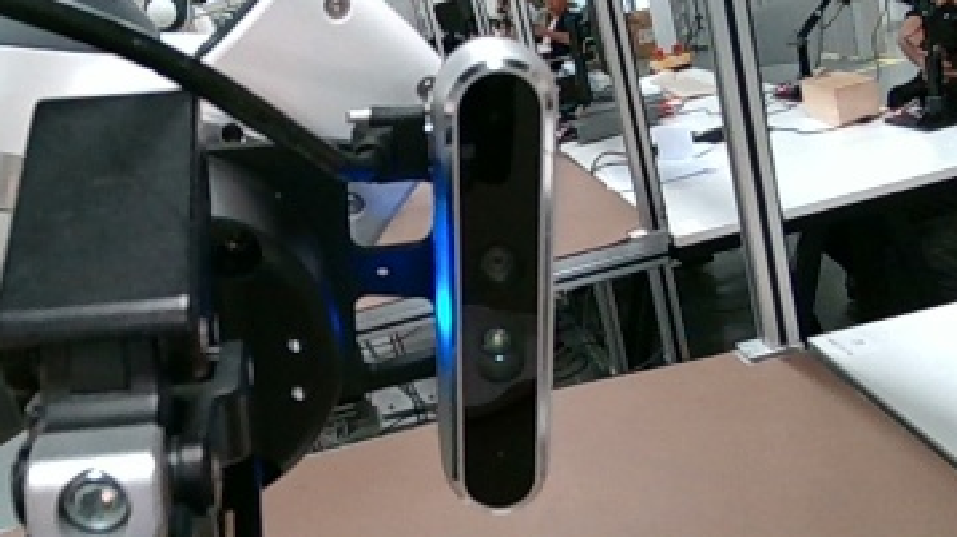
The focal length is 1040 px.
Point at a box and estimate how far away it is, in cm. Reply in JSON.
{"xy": [840, 94], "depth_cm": 246.3}
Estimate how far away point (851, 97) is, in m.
2.459
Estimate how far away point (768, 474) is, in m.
1.023
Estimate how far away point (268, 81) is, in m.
0.204
